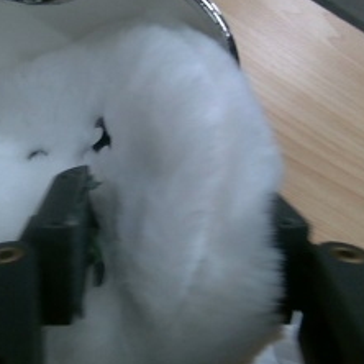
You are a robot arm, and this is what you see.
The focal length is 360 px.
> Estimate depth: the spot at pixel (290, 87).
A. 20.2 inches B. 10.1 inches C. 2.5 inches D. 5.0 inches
B. 10.1 inches
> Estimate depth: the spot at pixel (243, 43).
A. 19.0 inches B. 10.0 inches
B. 10.0 inches
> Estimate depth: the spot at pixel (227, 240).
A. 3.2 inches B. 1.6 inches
A. 3.2 inches
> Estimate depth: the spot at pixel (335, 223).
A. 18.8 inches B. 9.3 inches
B. 9.3 inches
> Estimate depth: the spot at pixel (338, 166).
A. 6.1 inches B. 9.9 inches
B. 9.9 inches
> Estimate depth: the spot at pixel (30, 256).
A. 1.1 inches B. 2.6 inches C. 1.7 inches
B. 2.6 inches
